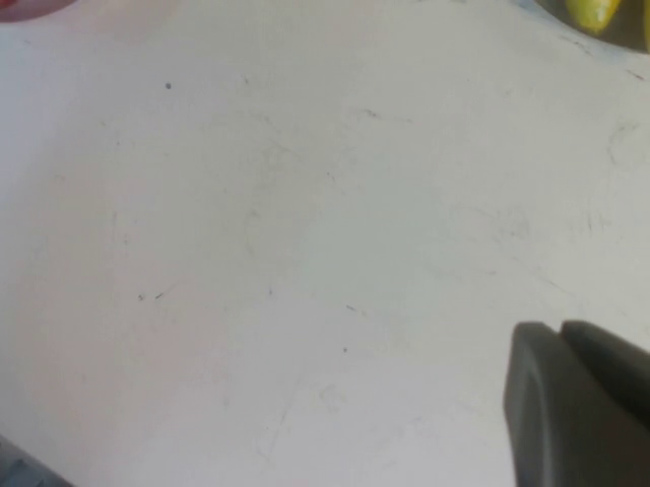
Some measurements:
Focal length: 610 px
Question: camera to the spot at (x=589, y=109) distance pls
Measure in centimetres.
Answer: 32.0 cm

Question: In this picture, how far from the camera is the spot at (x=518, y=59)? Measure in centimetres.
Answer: 32.6 cm

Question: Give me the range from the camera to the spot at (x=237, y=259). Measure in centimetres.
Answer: 35.6 cm

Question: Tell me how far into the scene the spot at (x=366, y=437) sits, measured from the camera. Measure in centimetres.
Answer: 34.6 cm

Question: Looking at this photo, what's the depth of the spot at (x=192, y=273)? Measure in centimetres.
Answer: 36.2 cm

